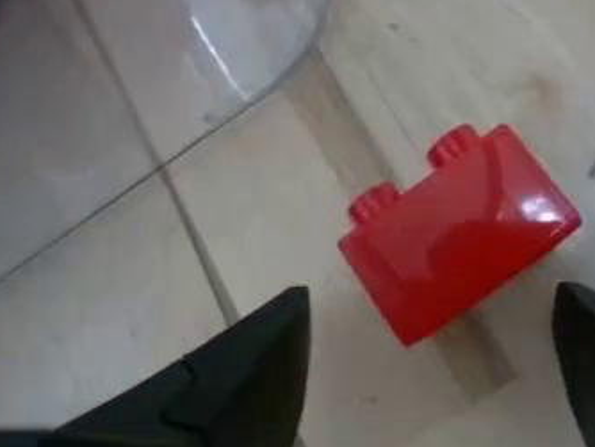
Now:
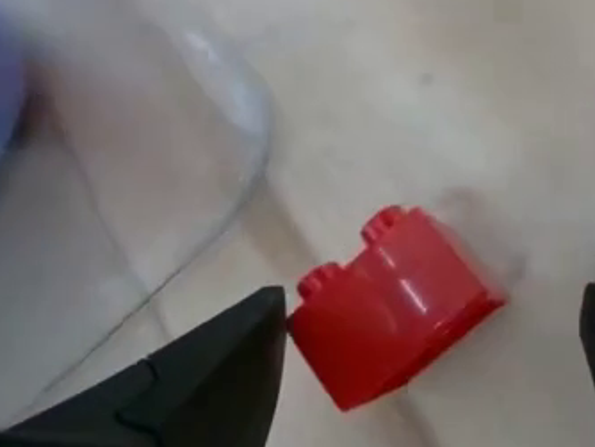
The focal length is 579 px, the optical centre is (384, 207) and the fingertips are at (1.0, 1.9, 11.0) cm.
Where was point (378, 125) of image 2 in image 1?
[455, 3]
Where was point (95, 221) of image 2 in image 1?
[100, 77]
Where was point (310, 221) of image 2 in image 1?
[368, 99]
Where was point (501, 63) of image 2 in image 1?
out of view
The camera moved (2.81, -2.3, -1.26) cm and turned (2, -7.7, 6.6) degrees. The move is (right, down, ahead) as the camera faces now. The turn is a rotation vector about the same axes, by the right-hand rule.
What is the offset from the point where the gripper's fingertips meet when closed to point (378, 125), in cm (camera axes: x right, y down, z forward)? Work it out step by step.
In image 1: (455, 3)
Lens distortion: small
Corrected for the turn = (455, 3) rotated by (-2, 7.7, -6.6) degrees = (511, 10)
Parallax in x = 511 - 378 = 133 px
Pixels from centre = 511 - 384 = 127 px
Depth = (focal length · move right - pixels from centre · move ahead) / parallax = (579 · 2.81 - 127 · (-1.26)) / 133 = (1626.99 - (-160.02)) / 133 = 1787.01 / 133 = 13.4 cm
Right of the camera = (x - centre x) · depth / focal length = (378 - 384) · 13.4 / 579 = -0.1 cm
Down from the camera = (y - centre y) · depth / focal length = (125 - 207) · 13.4 / 579 = -1.9 cm
From the fingertips = (right, down, depth) - fingertips = (-0.1, -1.9, 13.4) - (1.0, 1.9, 11.0) = (-1.1, -3.8, 2.4) cm
Between the fingers? no
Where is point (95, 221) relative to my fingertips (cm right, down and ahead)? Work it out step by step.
In image 1: (100, 77)
Lens distortion: small
Corrected for the turn = (100, 77) rotated by (-2, 7.7, -6.6) degrees = (181, 132)
Parallax in y = 132 - 221 = -89 px
Pixels from centre = 132 - 207 = -75 px
Depth = (focal length · move down - pixels from centre · move ahead) / parallax = (579 · (-2.3) - (-75) · (-1.26)) / (-89) = (-1331.7 - 94.5) / (-89) = -1426.2 / (-89) = 16.0 cm
Right of the camera = (x - centre x) · depth / focal length = (95 - 384) · 16.0 / 579 = -8.0 cm
Down from the camera = (y - centre y) · depth / focal length = (221 - 207) · 16.0 / 579 = 0.4 cm
From the fingertips = (right, down, depth) - fingertips = (-8.0, 0.4, 16.0) - (1.0, 1.9, 11.0) = (-9.0, -1.5, 5.0) cm
Between the fingers? no
